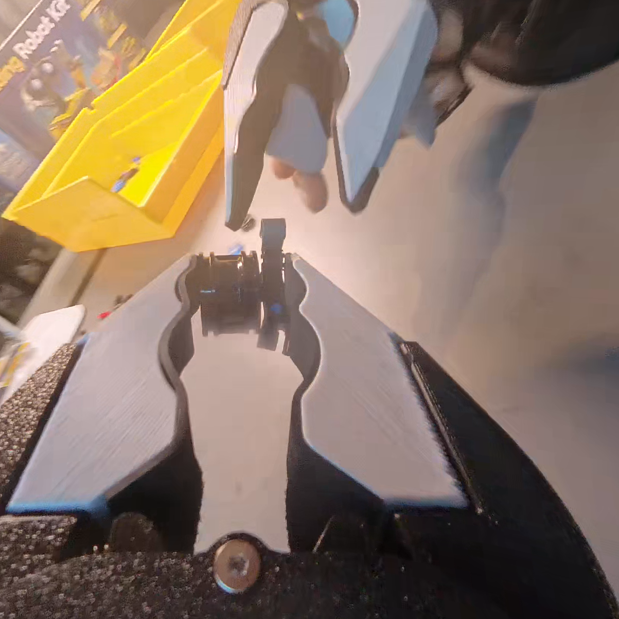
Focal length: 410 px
1. Which one's nearer, point x=136, y=604 or point x=90, y=425? Reply in plain English.
I'd say point x=136, y=604.
2. Tell me the distance from the camera to point x=506, y=148. Round it. Reply in plain English.
0.24 meters from the camera.
3. What distance separates point x=506, y=148 from point x=474, y=72? Round it. Reply in plain English.
0.09 meters
4. Depth of point x=356, y=151 from the viewer? Round it. Reply in plain English.
Close to 0.13 meters.
5. Where along the depth axis is point x=79, y=169, counting from the camera? Round it. Reply in plain English.
Point x=79, y=169 sits about 0.57 meters away.
